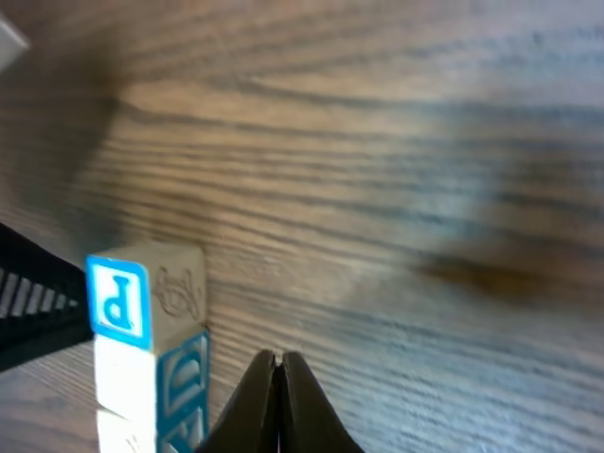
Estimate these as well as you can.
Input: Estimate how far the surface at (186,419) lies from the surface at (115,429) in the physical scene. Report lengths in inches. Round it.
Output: About 1 inch
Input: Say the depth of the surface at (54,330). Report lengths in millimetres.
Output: About 153 millimetres
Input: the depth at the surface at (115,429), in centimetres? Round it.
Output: About 15 centimetres
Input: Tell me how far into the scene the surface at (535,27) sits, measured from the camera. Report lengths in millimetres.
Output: About 100 millimetres
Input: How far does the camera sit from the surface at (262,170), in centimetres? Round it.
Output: About 14 centimetres
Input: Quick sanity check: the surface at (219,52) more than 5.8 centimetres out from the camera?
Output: Yes
